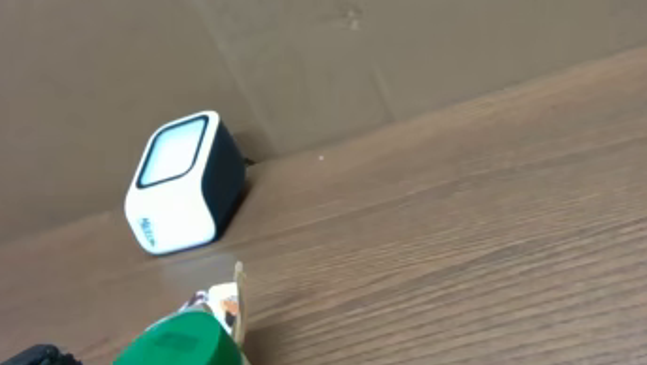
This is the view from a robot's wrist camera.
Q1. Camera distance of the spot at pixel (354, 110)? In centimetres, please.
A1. 65.7 cm

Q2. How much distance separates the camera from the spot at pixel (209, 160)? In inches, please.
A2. 23.4 in

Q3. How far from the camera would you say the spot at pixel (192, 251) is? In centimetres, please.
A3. 60.1 cm

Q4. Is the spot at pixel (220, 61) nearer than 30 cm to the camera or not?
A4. No

